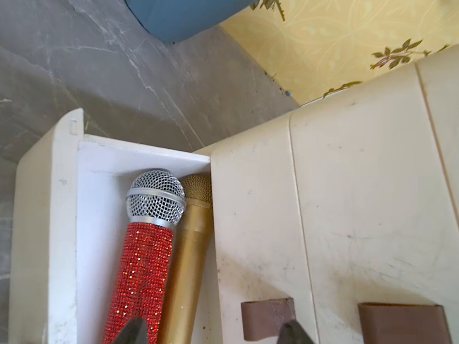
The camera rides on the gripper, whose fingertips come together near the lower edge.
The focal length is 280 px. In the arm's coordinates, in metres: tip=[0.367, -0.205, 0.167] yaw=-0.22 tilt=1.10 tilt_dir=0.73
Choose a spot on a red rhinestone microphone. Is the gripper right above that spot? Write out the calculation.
Red rhinestone microphone: pixel (155, 197)
Where the gripper would land: (37, 311)
Gap right in the image ≈ 0.054 m
Gap up in the image ≈ 0.079 m
Image right, in the arm's axes = (cos(yaw), sin(yaw)) = (cos(-0.22), sin(-0.22)) = (0.976, -0.218)
Image up, in the arm's axes = (-sin(yaw), cos(yaw)) = (0.218, 0.976)
Move = gap right * image right + gap up * image up = 0.054 * (0.976, -0.218) + 0.079 * (0.218, 0.976) = (0.070, 0.065) m
Goal = tip + move = (0.367, -0.205) + (0.070, 0.065) = (0.437, -0.140) m
Length of the move = sqrt(0.070^2 + 0.065^2) = 0.096 m
Lined up (within 0.02 m)? 0.096 >= 0.02, so no
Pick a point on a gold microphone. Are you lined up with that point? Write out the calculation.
Gold microphone: pixel (196, 224)
Where the gripper would land: (37, 311)
Gap right in the image ≈ 0.102 m
Gap up in the image ≈ 0.065 m
Image right, in the arm's axes = (cos(yaw), sin(yaw)) = (cos(-0.22), sin(-0.22)) = (0.976, -0.218)
Image up, in the arm's axes = (-sin(yaw), cos(yaw)) = (0.218, 0.976)
Move = gap right * image right + gap up * image up = 0.102 * (0.976, -0.218) + 0.065 * (0.218, 0.976) = (0.114, 0.041) m
Goal = tip + move = (0.367, -0.205) + (0.114, 0.041) = (0.481, -0.164) m
Length of the move = sqrt(0.114^2 + 0.041^2) = 0.121 m
Lined up (within 0.02 m)? 0.121 >= 0.02, so no
